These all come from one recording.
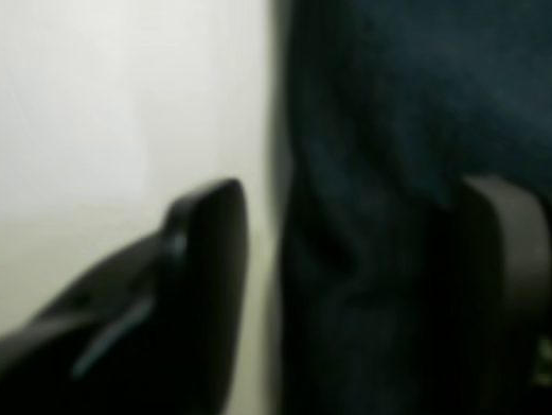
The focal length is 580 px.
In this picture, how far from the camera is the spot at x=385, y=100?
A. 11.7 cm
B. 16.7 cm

A.

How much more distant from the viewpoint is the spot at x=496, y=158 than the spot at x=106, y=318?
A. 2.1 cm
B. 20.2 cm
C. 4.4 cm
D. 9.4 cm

C.

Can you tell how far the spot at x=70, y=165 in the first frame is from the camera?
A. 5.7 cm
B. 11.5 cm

B.

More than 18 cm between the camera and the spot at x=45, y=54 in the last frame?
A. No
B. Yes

A.

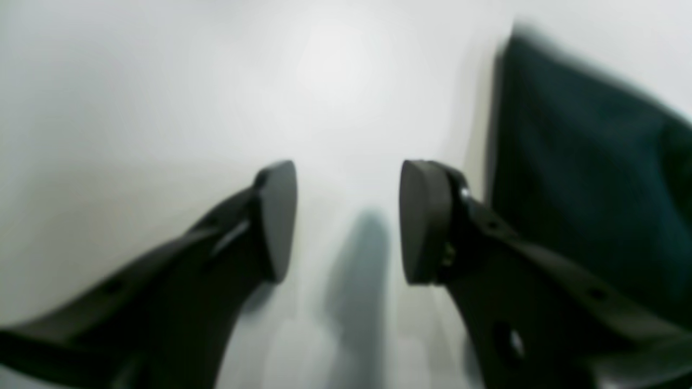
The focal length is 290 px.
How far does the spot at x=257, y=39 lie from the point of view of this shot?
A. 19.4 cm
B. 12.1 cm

B.

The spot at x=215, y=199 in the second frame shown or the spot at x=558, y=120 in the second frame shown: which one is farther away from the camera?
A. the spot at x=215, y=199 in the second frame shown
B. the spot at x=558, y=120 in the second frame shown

B.

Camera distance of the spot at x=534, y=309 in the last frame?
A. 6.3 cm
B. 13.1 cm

A.

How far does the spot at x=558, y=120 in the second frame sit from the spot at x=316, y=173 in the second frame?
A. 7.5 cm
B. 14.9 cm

B.

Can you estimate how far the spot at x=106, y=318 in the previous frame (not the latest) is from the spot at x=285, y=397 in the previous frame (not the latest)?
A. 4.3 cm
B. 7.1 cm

A.

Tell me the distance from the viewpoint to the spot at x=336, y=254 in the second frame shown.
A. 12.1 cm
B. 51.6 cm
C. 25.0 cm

A.

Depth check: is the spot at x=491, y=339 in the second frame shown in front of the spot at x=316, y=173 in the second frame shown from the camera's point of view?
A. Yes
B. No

A.

